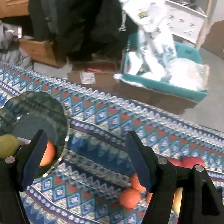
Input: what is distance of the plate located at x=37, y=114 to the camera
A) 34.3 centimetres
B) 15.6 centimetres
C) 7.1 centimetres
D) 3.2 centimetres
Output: A
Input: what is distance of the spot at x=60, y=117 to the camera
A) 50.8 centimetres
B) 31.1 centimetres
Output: B
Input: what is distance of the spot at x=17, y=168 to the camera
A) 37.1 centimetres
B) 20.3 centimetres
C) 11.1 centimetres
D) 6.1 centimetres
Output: D
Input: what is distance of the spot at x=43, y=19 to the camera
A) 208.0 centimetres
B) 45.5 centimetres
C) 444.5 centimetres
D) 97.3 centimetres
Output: B
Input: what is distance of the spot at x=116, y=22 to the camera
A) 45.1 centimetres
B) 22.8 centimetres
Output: A
